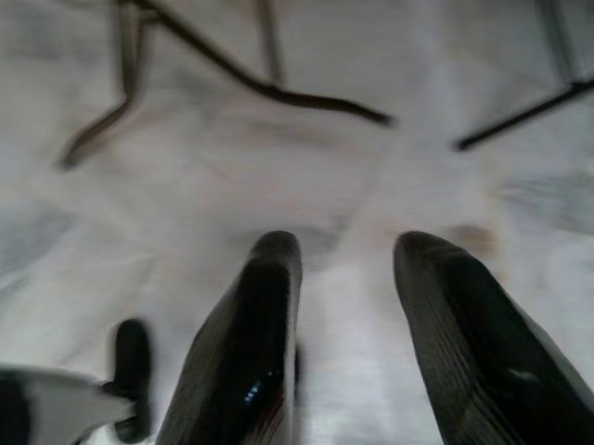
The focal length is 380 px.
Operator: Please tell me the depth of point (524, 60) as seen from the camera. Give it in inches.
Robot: Approx. 30.7 in.
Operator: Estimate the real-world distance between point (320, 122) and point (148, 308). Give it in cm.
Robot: Approx. 48.6 cm.
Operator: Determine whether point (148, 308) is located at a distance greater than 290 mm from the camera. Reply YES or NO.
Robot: YES.
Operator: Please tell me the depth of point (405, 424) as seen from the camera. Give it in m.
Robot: Approx. 0.583 m.
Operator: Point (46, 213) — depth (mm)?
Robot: Approx. 743 mm.
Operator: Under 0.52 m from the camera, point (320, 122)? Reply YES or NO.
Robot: NO.
